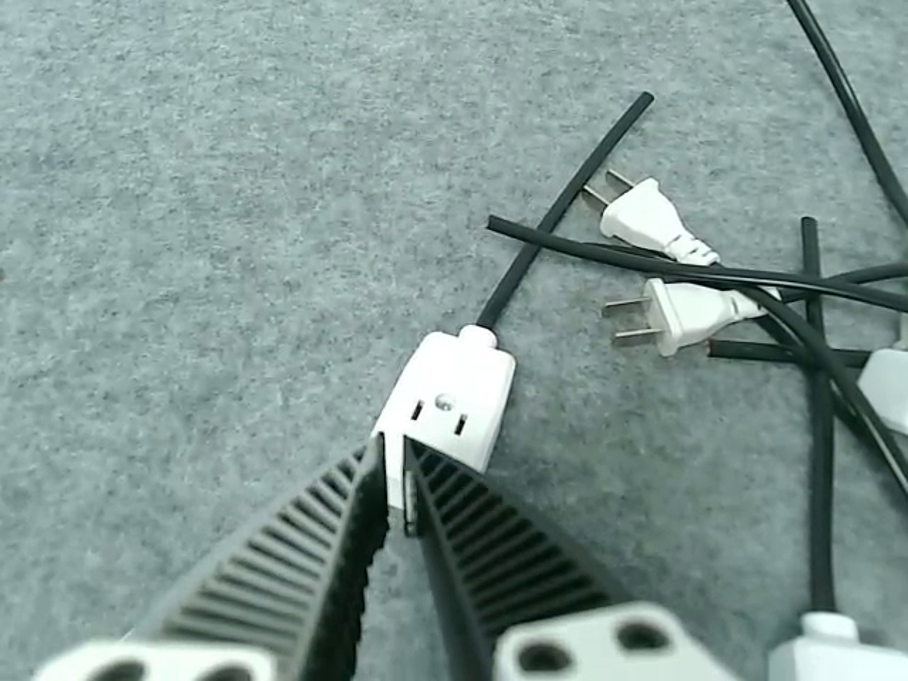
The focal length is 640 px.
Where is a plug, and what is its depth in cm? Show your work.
Position in the image: (446, 403)
Edge pixels: (387, 400), (495, 436)
Span in pixels = √((495 - 387)² + (436 - 400)²) = 114 px
True span ≈ 3.0 cm
Distance = focal length · true span / span in pixels = 640 · 3.0 / 114 = 16.8 cm
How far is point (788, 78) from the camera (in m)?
0.27
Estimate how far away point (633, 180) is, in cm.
24.1
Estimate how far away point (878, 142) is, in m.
0.25
